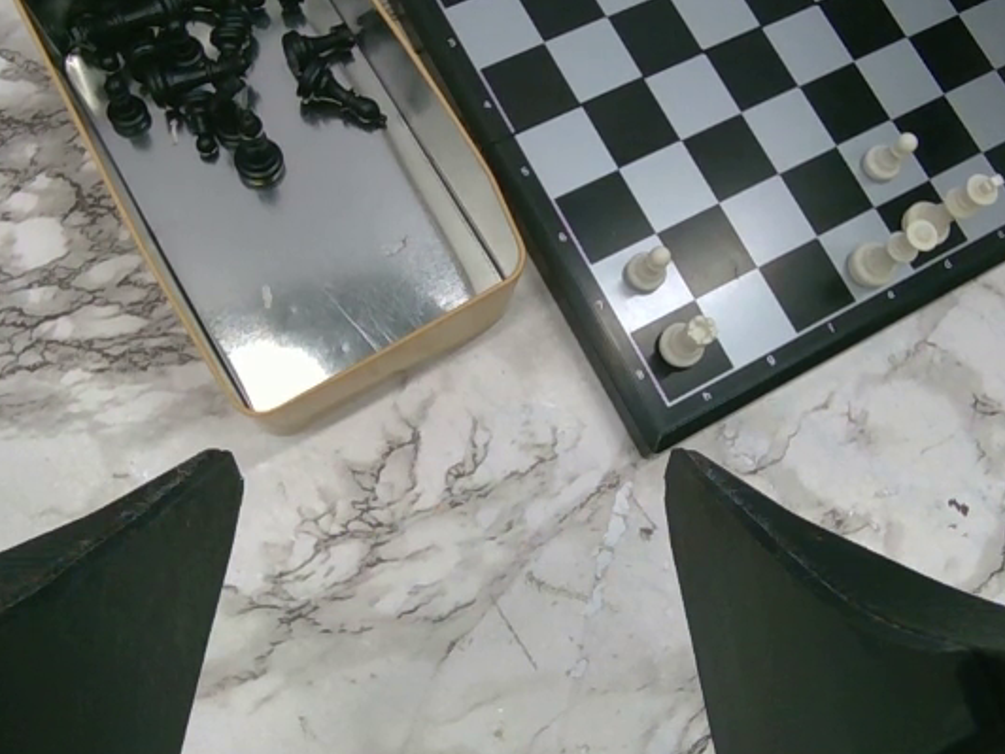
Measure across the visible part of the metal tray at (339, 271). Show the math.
Actual span ~ 13.0 cm
Edges: (126, 217), (418, 62)
Span in pixels = sqrt((418 - 126)**2 + (217 - 62)**2) = 331 px
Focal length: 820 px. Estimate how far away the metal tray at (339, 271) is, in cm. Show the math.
Depth = focal length * actual span / span in pixels = 820 * 13.0 / 331 = 32.2 cm
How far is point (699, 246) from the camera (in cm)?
33.7
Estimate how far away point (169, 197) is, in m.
0.330
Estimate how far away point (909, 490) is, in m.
0.343
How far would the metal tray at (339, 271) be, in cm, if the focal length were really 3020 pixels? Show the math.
Depth = focal length * actual span / span in pixels = 3020 * 13.0 / 331 = 118.6 cm
